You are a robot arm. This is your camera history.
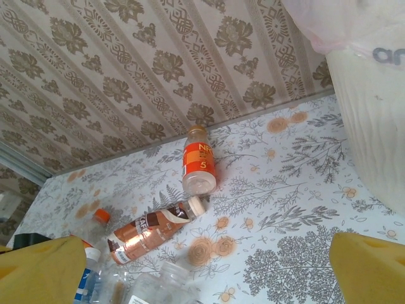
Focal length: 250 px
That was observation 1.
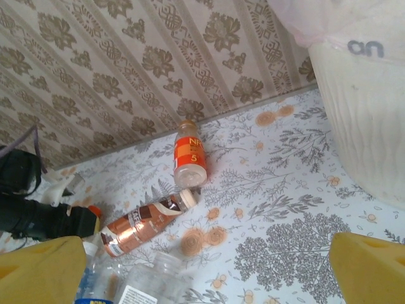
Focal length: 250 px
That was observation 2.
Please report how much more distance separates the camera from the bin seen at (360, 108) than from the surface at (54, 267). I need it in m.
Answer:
0.124 m.
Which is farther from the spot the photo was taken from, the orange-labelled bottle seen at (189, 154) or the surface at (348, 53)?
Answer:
The orange-labelled bottle seen at (189, 154).
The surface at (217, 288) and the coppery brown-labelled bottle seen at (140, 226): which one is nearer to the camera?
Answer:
The surface at (217, 288).
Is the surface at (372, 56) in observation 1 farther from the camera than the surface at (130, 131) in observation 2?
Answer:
Nope.
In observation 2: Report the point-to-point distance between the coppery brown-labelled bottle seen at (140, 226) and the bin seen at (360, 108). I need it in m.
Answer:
0.342 m.
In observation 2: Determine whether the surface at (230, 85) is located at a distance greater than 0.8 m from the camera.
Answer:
Nope.
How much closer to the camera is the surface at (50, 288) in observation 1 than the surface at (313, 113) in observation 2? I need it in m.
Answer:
0.362 m.
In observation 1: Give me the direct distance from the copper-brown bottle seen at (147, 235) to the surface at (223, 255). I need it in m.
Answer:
0.124 m.
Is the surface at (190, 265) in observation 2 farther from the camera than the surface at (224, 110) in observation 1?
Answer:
Nope.
